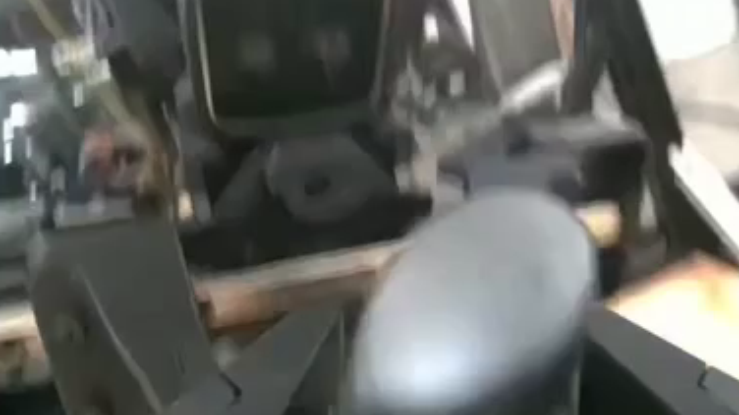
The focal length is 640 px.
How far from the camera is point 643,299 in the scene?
57.0cm

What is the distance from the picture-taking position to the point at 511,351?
60mm

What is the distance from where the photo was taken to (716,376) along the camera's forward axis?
0.07 meters

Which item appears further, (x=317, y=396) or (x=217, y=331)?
(x=217, y=331)

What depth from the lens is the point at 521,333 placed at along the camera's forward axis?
0.200 feet

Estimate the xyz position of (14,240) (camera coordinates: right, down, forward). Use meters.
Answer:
(-0.073, 0.007, 0.133)

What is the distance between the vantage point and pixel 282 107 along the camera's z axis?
15.6cm

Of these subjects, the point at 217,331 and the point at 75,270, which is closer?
the point at 75,270

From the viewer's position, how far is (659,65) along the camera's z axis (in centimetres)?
55.2

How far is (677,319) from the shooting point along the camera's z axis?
0.53m

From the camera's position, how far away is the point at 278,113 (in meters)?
0.16

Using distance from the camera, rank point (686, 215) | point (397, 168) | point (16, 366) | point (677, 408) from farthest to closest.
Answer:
point (686, 215) > point (397, 168) > point (16, 366) > point (677, 408)

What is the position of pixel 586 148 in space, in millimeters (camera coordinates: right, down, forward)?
(57, -15, 165)

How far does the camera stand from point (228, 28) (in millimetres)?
140

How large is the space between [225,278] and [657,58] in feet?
1.68

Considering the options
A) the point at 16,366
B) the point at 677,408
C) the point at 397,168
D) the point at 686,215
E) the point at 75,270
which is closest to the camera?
the point at 677,408

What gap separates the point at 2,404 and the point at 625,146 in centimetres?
16.8

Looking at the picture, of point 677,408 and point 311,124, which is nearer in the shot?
point 677,408

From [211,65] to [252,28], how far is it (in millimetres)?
13

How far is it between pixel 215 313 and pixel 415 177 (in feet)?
0.20

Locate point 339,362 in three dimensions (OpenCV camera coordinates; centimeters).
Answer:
(-0.4, 2.1, 8.8)

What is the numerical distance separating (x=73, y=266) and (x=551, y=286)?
9.4cm

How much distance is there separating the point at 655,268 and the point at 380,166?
1.712 feet
